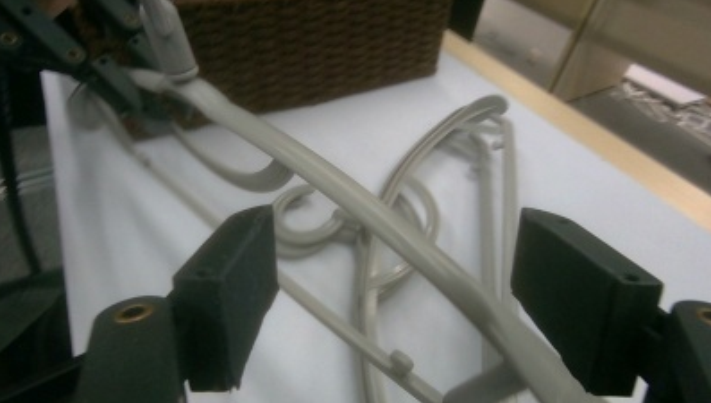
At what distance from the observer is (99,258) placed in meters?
0.282

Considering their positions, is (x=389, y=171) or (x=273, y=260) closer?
(x=273, y=260)

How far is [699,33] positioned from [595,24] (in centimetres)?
35.7

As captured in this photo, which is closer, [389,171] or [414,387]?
[414,387]

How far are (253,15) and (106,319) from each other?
347mm

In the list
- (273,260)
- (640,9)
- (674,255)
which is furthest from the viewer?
(640,9)

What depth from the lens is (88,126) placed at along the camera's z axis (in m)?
0.381

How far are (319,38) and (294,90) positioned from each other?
0.059 m

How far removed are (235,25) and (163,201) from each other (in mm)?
167

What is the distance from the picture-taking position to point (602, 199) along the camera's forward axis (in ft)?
1.230

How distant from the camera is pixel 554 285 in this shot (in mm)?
83

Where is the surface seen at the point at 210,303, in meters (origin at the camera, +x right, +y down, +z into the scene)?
(-0.024, 0.017, 0.066)

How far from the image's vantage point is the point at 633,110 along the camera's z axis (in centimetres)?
188.5

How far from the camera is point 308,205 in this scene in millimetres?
337

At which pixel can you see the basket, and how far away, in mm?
(321, 34), 397 mm

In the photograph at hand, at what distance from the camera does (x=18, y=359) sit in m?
0.300

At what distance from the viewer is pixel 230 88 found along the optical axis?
1.258 feet

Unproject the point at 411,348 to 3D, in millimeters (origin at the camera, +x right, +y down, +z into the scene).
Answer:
(37, 97, 256)
